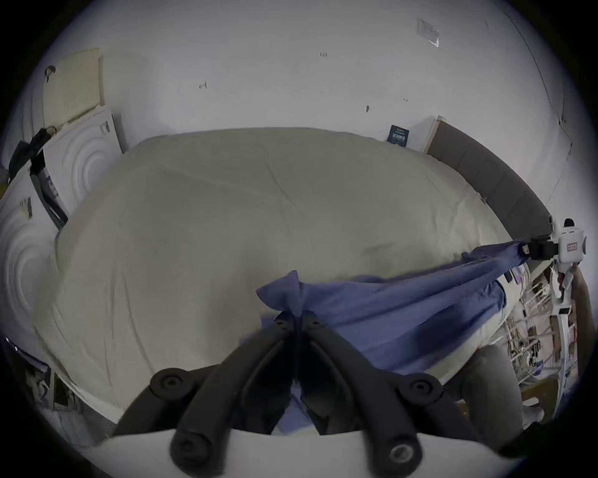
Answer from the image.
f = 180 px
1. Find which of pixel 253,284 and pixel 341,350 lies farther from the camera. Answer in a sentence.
Between pixel 253,284 and pixel 341,350, the object deeper in the scene is pixel 253,284.
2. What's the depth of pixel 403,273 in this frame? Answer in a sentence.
The camera sees pixel 403,273 at a depth of 29.4 cm.
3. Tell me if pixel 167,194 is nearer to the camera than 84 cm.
yes
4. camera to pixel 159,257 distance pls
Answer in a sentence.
The distance between the camera and pixel 159,257 comes out to 24.6 cm.
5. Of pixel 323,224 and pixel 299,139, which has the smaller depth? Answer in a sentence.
When pixel 323,224 and pixel 299,139 are compared by distance to the camera, the closer is pixel 323,224.
